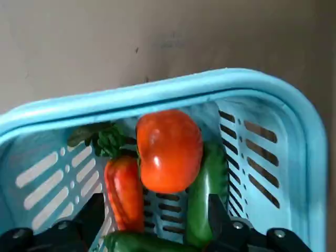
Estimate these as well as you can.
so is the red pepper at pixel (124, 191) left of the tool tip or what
yep
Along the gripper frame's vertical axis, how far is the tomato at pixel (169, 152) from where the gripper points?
2.7 centimetres up
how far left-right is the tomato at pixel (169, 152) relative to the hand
0.9 centimetres to the right
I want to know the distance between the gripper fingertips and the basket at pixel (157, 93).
9.1 centimetres
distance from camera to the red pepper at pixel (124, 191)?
23.1 centimetres
